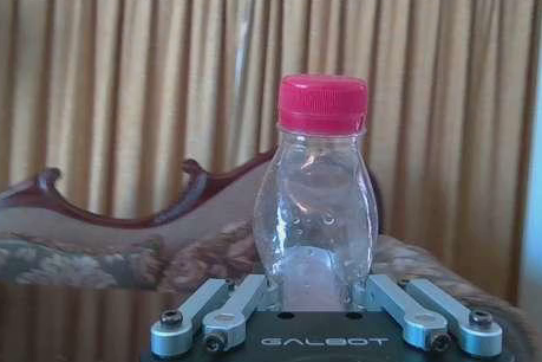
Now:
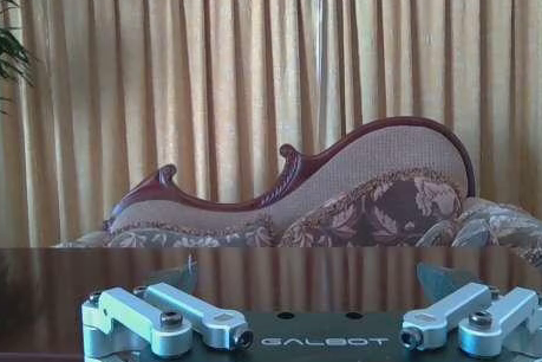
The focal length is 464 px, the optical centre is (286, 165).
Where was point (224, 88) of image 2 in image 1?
[133, 89]
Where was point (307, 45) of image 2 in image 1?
[228, 56]
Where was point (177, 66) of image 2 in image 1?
[82, 59]
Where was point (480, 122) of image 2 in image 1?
[396, 156]
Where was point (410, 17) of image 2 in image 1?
[337, 41]
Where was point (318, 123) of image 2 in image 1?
[231, 140]
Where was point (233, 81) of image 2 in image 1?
[143, 83]
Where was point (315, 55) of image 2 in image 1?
[236, 67]
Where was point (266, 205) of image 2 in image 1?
[160, 224]
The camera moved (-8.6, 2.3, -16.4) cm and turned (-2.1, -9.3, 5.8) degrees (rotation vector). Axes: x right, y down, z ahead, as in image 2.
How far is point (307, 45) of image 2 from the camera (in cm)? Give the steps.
Same point in image 1: (228, 56)
Lens distortion: small
Without the rotation = (228, 56) rotated by (2.1, 9.3, -5.8) degrees = (292, 42)
Disparity in x = 292 − 307 = -15 px
Pixels from centre = 292 − 286 = 6 px
Depth = (focal length × move right − pixels from centre × move ahead) ÷ disparity = (464 × (-8.6) − 6 × (-16.4)) ÷ (-15) = (-3990.4 − (-98.4)) ÷ (-15) = -3892 ÷ (-15) = 259.5 cm
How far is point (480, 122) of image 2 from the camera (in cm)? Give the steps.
Same point in image 1: (396, 156)
Lens distortion: small
Without the rotation = (396, 156) rotated by (2.1, 9.3, -5.8) degrees = (477, 122)
Disparity in x = 477 − 480 = -3 px, too small to triangulate
Depth ≈ 253.1 cm
